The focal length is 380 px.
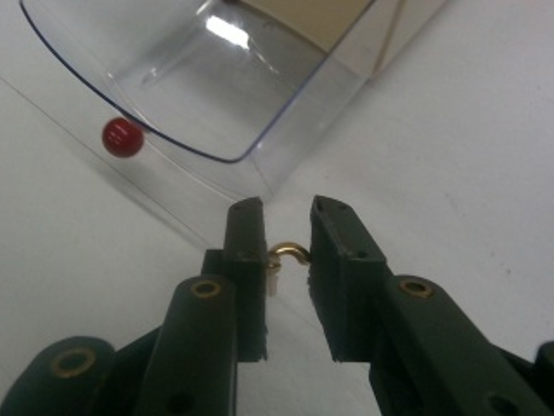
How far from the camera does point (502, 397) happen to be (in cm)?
4.8

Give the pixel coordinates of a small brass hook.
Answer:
(286, 250)

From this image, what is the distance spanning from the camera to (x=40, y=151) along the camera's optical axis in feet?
0.61

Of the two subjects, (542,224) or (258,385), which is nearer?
(258,385)

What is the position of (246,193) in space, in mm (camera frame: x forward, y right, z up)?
(178, -15, 7)

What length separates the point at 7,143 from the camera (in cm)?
18.7

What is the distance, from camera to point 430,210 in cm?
17.7

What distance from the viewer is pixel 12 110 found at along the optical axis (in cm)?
19.5

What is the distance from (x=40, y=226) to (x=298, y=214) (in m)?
0.12

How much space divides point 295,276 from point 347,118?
87mm

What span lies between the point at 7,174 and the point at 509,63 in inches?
10.72

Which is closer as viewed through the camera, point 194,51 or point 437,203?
point 437,203

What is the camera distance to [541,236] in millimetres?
174

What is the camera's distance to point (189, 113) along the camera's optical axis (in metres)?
0.20

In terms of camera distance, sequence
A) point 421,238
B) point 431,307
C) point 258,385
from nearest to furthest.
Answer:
point 431,307 → point 258,385 → point 421,238

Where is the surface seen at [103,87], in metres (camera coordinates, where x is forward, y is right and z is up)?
(0.202, -0.096, 0.067)

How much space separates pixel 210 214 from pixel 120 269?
4.7cm

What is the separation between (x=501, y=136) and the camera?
194 millimetres
